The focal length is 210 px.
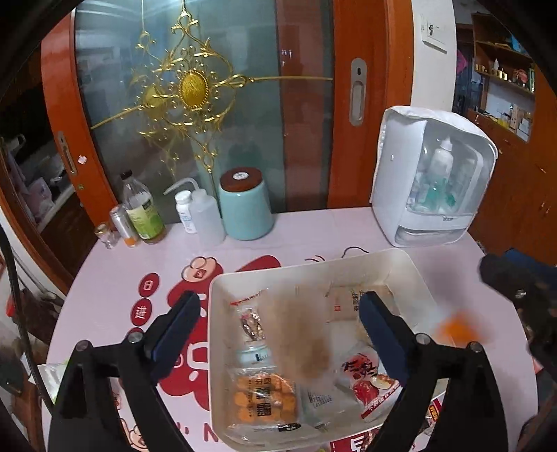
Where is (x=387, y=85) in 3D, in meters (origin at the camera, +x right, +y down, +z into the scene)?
(0.240, -0.325, 0.333)

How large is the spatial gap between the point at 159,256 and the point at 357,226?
479 millimetres

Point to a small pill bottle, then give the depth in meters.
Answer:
(183, 211), 0.453 meters

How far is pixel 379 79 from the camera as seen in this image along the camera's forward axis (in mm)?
332

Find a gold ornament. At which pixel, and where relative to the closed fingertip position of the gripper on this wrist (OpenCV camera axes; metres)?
[189,83], offset (-0.180, -0.348, 0.202)

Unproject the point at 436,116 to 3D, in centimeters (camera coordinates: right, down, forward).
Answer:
(27.3, -20.5, 24.8)

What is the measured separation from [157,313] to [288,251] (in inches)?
11.68

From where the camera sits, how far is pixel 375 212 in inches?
18.89

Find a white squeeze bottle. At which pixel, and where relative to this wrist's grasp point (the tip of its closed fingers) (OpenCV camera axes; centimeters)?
(205, 217), offset (-14.6, -7.2, 29.2)

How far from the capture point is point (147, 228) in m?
0.444

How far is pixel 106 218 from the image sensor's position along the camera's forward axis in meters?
0.514

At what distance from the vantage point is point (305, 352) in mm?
262

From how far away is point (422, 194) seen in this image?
0.343 meters

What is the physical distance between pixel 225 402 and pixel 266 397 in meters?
0.051

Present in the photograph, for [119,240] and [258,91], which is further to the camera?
[119,240]

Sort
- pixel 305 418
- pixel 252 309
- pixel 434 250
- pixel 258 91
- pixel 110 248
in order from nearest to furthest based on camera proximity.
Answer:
pixel 305 418, pixel 252 309, pixel 258 91, pixel 434 250, pixel 110 248

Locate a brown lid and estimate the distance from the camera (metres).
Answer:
(241,182), 0.407 metres

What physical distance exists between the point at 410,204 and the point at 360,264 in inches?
6.32

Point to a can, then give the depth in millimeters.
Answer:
(120, 220), 424 millimeters

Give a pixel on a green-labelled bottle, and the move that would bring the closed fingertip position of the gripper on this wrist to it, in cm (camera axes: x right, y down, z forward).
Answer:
(141,209), offset (-30.6, -9.4, 28.1)

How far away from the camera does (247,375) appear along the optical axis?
0.218 m

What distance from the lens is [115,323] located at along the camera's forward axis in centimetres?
31.8

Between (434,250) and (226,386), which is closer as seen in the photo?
(226,386)
